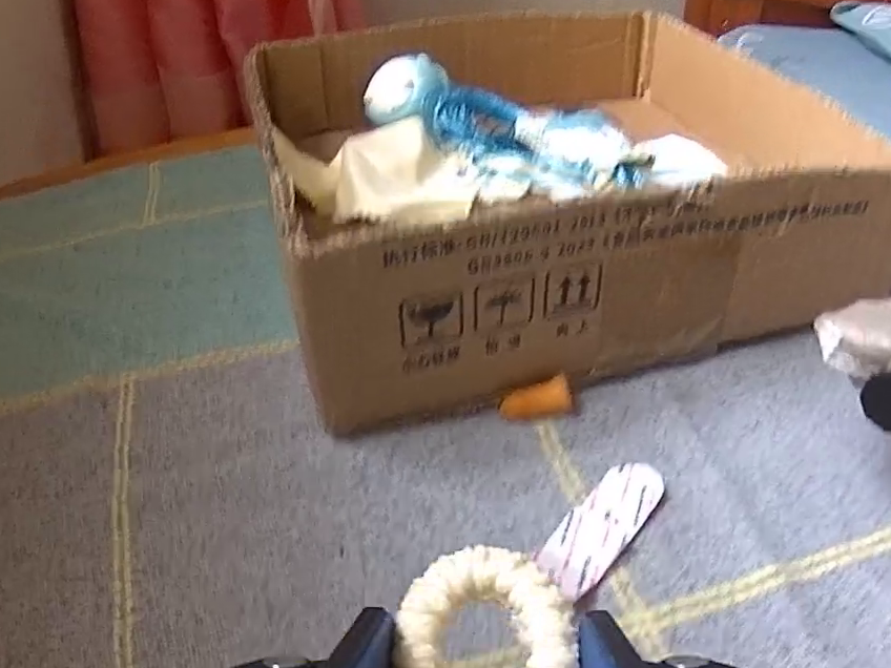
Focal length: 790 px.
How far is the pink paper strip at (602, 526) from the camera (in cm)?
25.9
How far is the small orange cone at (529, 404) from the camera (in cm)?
26.7
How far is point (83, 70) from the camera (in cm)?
69.8
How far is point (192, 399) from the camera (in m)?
0.279
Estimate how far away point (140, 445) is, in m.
0.261
